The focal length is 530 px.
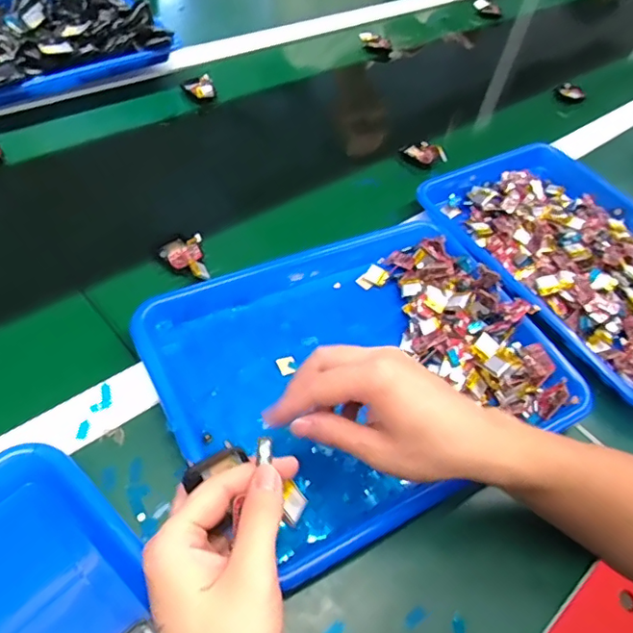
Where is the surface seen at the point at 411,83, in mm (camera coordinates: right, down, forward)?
(265, -652, 1493)

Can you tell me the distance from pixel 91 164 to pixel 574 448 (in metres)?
0.593

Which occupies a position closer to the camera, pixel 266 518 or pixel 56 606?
pixel 266 518

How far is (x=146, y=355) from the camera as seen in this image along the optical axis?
1.367 feet

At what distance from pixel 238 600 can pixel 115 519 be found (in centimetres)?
14.0

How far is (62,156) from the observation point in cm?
61.8

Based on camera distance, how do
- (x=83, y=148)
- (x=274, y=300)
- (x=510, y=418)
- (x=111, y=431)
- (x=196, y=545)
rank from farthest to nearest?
(x=83, y=148) → (x=274, y=300) → (x=111, y=431) → (x=510, y=418) → (x=196, y=545)

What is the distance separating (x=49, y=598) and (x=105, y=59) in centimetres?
58.9

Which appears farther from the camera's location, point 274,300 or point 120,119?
point 120,119

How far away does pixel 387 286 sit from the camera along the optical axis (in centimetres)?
52.4

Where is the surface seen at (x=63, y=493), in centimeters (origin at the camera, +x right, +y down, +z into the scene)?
(-16.7, 11.7, 35.3)

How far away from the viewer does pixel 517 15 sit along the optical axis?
1.195 meters

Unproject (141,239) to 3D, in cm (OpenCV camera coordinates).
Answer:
(-22.4, -10.0, 68.7)

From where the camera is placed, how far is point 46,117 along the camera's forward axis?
0.618 metres

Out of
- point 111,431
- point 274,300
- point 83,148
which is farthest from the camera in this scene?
point 83,148

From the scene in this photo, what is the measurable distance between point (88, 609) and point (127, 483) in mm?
80

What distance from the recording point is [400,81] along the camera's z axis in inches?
59.71

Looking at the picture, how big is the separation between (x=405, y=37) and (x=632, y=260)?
757 mm

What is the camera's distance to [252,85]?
4.864 feet

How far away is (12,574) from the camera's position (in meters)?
0.337

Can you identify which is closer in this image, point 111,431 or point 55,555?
point 55,555

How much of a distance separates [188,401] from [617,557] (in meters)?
0.325

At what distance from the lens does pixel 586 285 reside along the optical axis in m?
0.523
